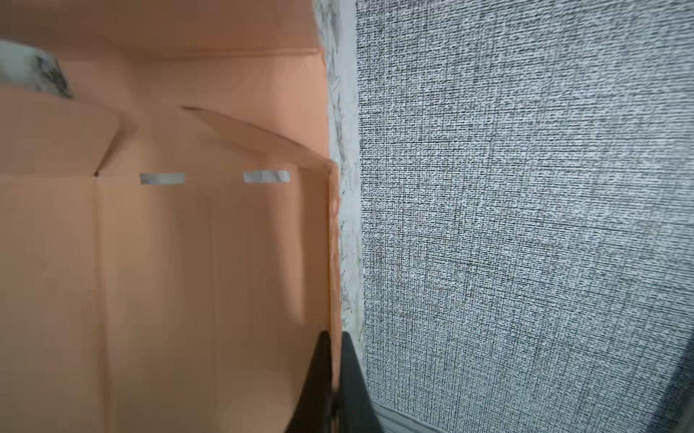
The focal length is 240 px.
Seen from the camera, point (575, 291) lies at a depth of 14.2 in.
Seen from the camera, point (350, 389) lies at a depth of 2.6 in.
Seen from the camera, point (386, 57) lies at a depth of 14.6 in.
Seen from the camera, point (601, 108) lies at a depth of 11.5 in.
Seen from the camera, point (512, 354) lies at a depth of 16.9 in.
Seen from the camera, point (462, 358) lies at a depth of 18.6 in.
